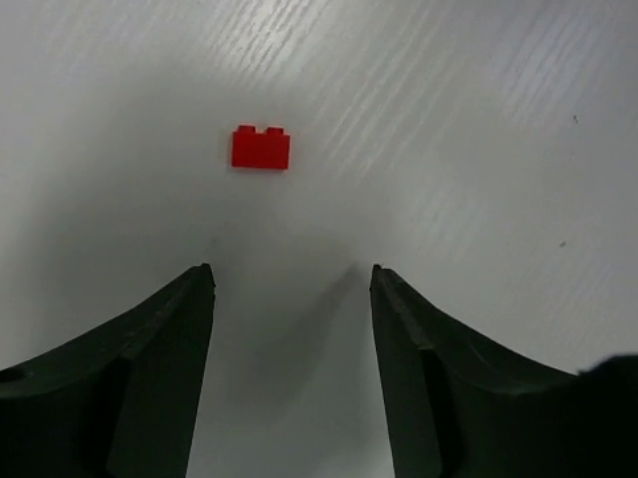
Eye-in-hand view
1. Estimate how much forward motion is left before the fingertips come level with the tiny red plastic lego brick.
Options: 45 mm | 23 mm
23 mm
